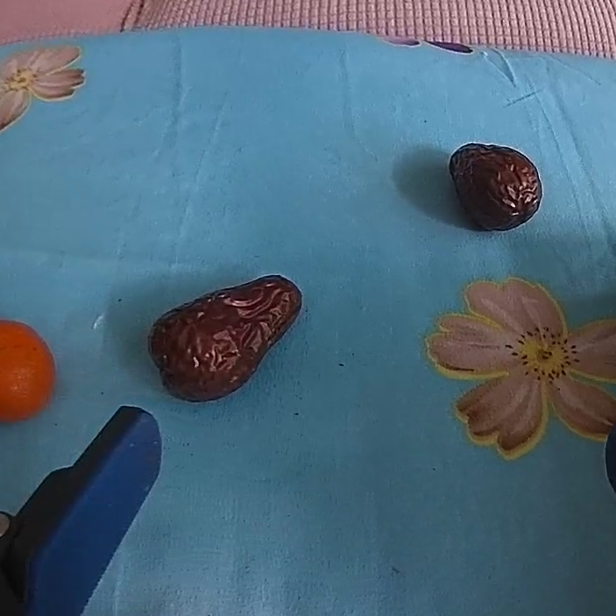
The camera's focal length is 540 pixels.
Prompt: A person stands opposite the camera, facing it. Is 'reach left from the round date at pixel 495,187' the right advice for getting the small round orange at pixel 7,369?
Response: No.

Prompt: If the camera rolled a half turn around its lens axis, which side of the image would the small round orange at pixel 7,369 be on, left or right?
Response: Right.

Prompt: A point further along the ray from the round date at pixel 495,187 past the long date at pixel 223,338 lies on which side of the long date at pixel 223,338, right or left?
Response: Left.

